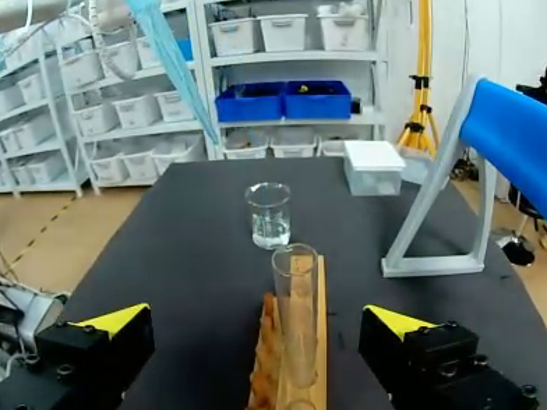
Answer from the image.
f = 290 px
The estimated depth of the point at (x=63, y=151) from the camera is 6.7ft.
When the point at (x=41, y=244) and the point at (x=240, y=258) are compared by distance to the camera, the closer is the point at (x=240, y=258).
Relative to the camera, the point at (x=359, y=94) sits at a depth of 7.1ft.
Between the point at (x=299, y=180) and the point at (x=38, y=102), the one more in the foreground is the point at (x=299, y=180).
